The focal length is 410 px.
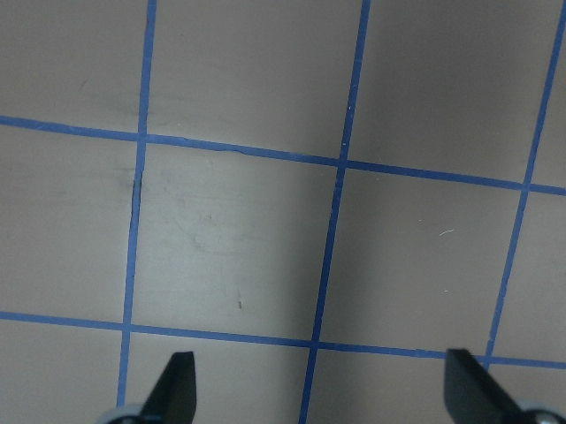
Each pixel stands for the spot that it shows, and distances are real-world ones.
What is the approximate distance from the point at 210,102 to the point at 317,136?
13.3cm

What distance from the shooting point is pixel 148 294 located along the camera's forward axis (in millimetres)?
512

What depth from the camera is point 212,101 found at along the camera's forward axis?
47.9 centimetres

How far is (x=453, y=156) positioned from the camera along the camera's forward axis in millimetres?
510

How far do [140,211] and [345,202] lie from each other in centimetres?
25.1

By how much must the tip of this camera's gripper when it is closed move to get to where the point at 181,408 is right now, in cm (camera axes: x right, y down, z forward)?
(-4.5, 0.3, -3.3)

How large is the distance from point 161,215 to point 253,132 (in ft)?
0.49

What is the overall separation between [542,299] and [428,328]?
16.1cm

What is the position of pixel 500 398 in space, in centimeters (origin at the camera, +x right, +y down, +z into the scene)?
(5.9, 5.2, 11.2)

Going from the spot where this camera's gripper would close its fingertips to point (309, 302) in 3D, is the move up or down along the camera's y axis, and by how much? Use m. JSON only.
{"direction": "down", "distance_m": 0.060}

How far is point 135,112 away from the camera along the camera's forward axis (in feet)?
1.56

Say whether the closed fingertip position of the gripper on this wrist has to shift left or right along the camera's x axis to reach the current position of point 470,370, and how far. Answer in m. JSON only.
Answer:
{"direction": "right", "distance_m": 0.045}

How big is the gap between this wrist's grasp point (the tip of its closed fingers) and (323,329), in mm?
389

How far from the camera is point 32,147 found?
1.554 feet

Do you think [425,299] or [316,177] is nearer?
[316,177]

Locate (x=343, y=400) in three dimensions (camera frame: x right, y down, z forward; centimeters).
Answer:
(7.7, 25.7, 55.4)

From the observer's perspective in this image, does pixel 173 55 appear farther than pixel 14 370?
No

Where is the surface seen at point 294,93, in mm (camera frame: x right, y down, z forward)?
(8, -140, 485)

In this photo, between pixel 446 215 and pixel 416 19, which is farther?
pixel 446 215

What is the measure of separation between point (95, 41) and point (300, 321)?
0.41 metres

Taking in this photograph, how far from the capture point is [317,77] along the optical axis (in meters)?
0.48

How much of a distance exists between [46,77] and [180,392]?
0.46 m

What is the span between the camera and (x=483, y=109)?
0.50 metres

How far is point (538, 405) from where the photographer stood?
0.57 metres

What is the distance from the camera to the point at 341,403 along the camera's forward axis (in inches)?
21.84
